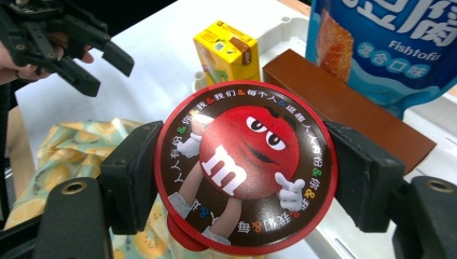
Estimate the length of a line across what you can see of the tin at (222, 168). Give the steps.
True span ≈ 6.5 cm
Opposite edges: (154, 168), (336, 168)
Span in the image = 336 − 154 = 182 px
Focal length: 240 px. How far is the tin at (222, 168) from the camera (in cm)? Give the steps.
Distance = focal length × true span / span in the image = 240 × 6.5 / 182 = 8.6 cm
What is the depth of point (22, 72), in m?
0.25
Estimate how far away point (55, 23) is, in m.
0.25
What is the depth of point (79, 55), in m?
0.29
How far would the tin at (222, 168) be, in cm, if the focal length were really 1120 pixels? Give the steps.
Distance = focal length × true span / span in the image = 1120 × 6.5 / 182 = 40.0 cm
